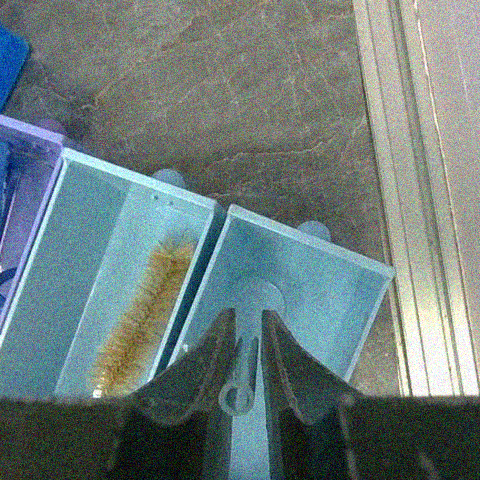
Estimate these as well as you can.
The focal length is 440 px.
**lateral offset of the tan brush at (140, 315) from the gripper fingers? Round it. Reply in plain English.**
6 centimetres left.

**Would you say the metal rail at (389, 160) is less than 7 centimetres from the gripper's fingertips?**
No.

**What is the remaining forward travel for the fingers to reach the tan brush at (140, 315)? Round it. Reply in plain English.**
5 centimetres more.

